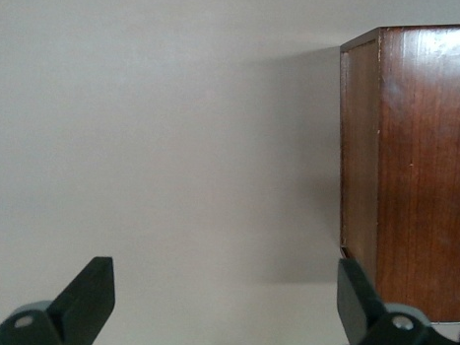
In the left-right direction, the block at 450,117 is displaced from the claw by 0.231 metres to the right.
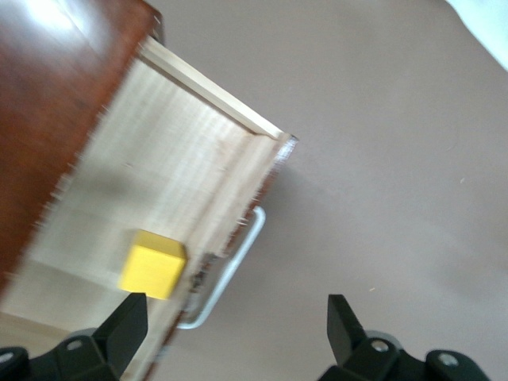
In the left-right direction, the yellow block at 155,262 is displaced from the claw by 0.091 metres to the left.
